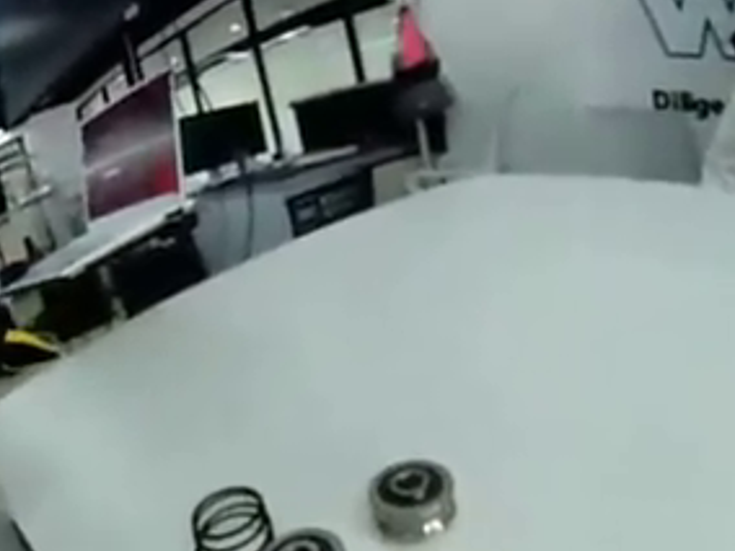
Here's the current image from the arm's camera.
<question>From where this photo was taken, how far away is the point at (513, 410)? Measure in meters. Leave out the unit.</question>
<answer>0.326</answer>
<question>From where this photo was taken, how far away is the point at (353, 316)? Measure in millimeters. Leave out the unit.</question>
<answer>533</answer>
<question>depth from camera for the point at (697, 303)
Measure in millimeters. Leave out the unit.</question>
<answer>438</answer>
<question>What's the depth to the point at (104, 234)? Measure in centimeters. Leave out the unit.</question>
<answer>83.9</answer>
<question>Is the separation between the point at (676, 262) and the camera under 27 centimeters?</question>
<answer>No</answer>
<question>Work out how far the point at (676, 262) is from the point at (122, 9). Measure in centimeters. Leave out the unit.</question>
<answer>75.1</answer>
